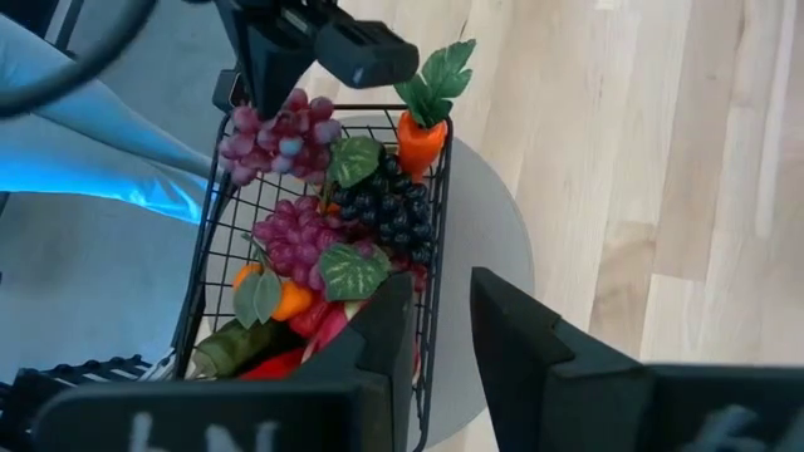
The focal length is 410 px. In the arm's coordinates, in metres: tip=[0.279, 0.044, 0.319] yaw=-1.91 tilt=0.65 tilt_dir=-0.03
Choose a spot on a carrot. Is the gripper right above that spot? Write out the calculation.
Carrot: at (423, 136)
Spot straight below the gripper: (481, 325)
Error right in the picture ≈ -0.035 m
Error up in the picture ≈ 0.146 m
Picture right, in the arm's axes = (cos(yaw), sin(yaw)) = (cos(-1.91), sin(-1.91)) = (-0.333, -0.943)
Picture up, in the arm's axes = (-sin(yaw), cos(yaw)) = (0.943, -0.333)
Move = error right × picture right + error up × picture up = -0.035 × (-0.333, -0.943) + 0.146 × (0.943, -0.333) = (0.149, -0.016) m
Goal = tip + move = (0.279, 0.044) + (0.149, -0.016) = (0.428, 0.028) m
Distance to move = √(0.149² + (-0.016)²) = 0.150 m
Lined up (within 0.02 m)? 0.150 ≥ 0.02, so no
